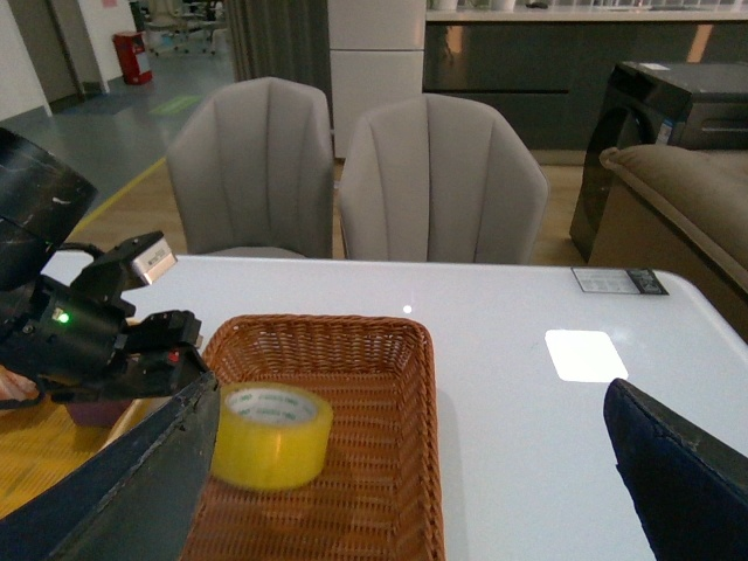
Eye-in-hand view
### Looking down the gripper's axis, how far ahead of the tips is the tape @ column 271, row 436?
Close to 16.1 cm.

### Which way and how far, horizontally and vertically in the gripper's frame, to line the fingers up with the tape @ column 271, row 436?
It's 8.3 cm to the left and 19.4 cm down in the gripper's frame.

